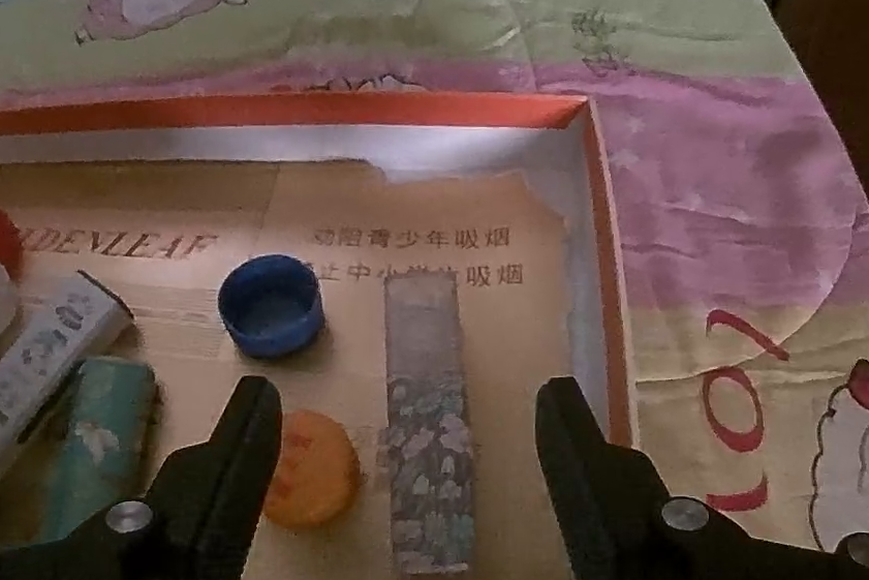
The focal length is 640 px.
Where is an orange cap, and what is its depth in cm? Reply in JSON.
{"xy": [312, 467], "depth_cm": 14.5}
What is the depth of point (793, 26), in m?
0.830
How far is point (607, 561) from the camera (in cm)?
7.2
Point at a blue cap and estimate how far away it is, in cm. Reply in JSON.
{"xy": [271, 305], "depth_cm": 18.5}
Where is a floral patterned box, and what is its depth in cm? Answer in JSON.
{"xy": [426, 429], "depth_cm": 14.4}
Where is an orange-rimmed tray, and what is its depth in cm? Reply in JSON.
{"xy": [607, 243], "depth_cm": 16.7}
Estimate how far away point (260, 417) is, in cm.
10.5
